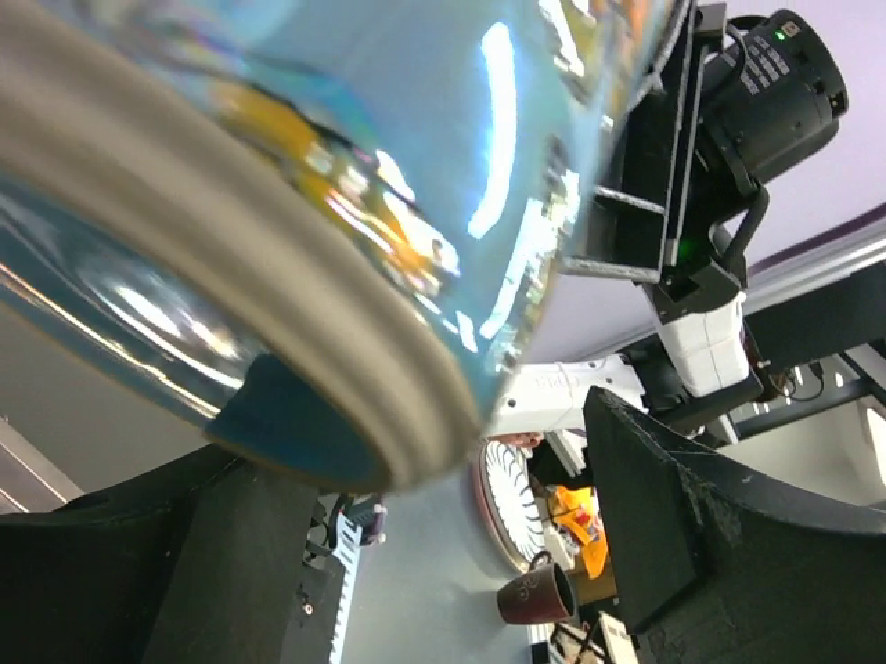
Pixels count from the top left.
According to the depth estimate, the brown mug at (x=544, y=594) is 0.648 meters from the camera.
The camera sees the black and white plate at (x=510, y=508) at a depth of 0.815 meters.
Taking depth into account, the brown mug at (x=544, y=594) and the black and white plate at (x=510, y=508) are 0.176 meters apart.
